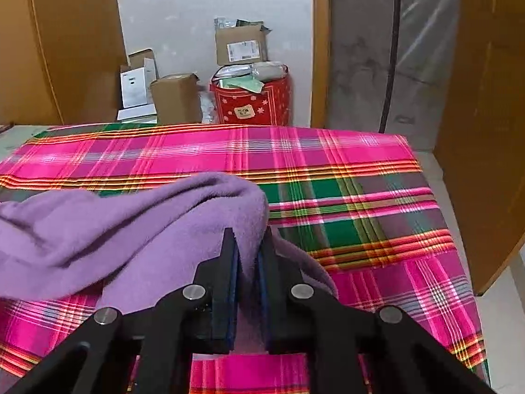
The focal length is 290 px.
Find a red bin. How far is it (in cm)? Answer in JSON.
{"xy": [241, 107], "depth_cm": 109.1}
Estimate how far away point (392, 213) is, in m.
0.30
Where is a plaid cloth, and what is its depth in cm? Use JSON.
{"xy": [352, 197], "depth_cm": 32.8}
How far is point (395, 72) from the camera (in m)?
1.40
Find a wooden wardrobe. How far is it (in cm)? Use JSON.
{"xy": [34, 10], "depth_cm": 70.9}
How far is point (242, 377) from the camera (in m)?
0.17
